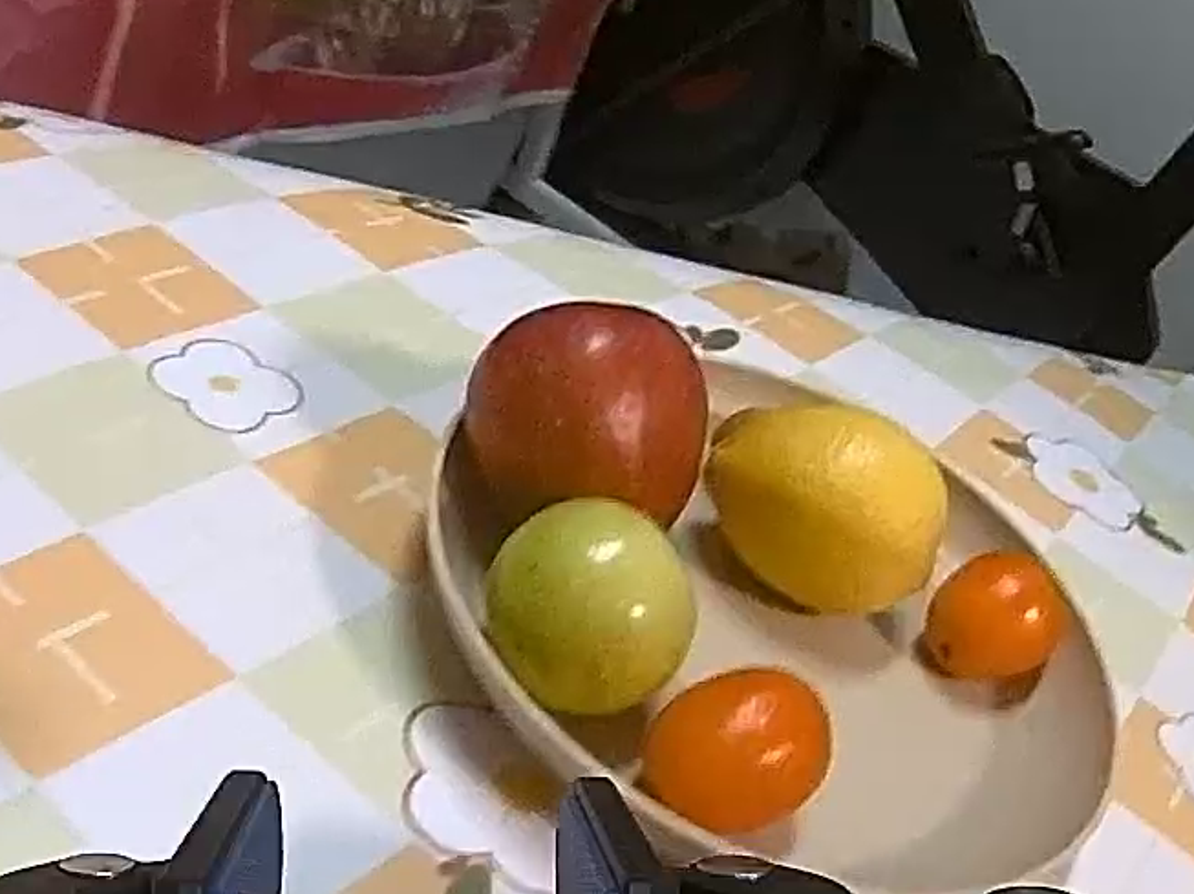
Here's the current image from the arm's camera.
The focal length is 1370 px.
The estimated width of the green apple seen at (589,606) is 4.5 centimetres.
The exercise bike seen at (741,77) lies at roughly 137.7 centimetres from the camera.
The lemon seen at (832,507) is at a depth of 34.1 centimetres.
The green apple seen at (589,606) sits 29.1 centimetres from the camera.
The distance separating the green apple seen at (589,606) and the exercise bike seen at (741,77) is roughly 121.8 centimetres.
